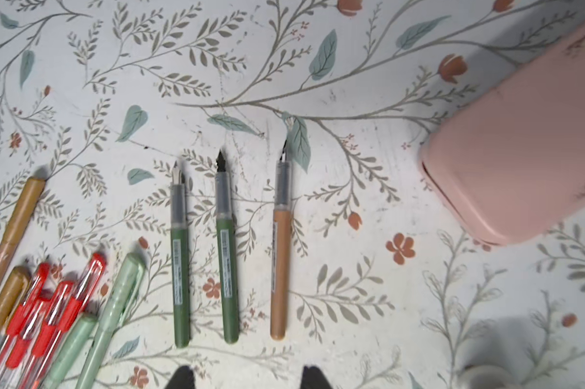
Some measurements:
**In 3D, how far are the fingertips from the pink case at 582,117? Tell me briefly.**
187 mm, roughly.

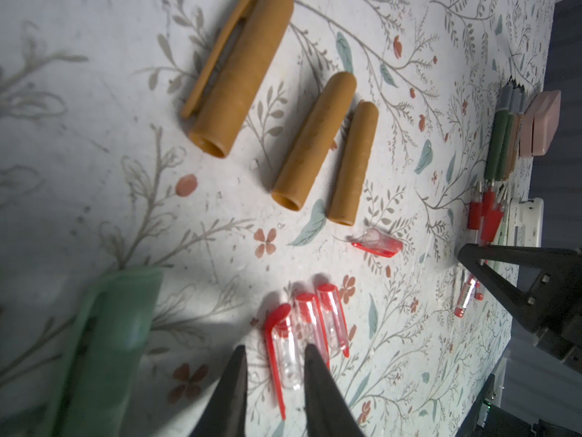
**In 3D, how far are the fingertips from the pale green cap? Tell me briefly.**
57 mm, roughly.

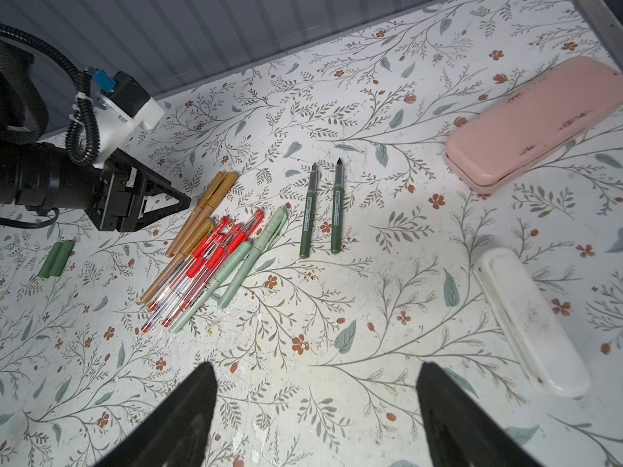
**In 3D, how far are the fingertips from the white oblong case at 533,319? Tell me briefly.**
187 mm, roughly.

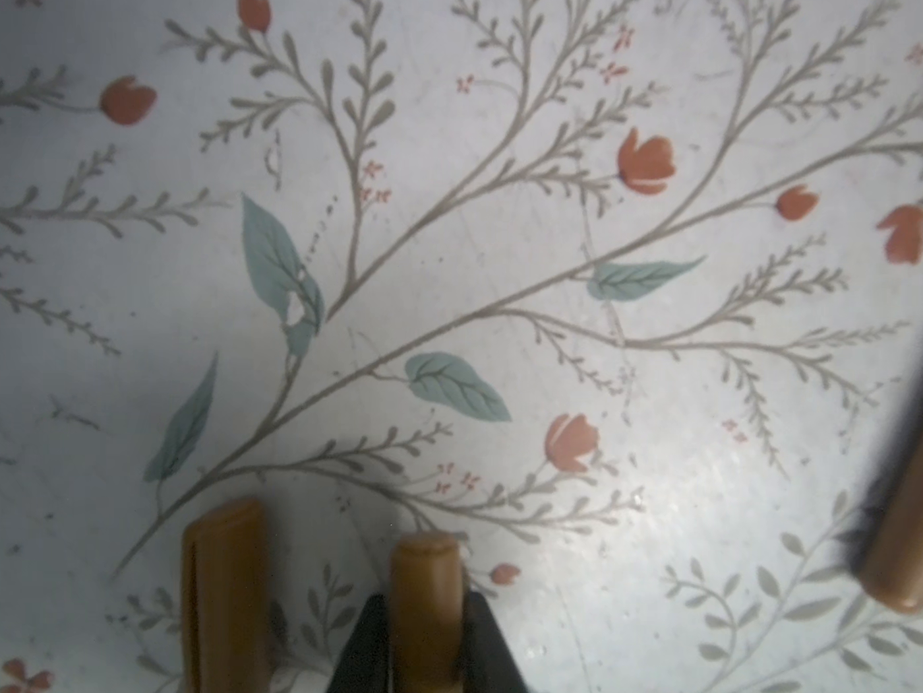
**In 3D, how far are the fingertips from the golden-brown pen cap? Tell me briefly.**
20 mm, roughly.

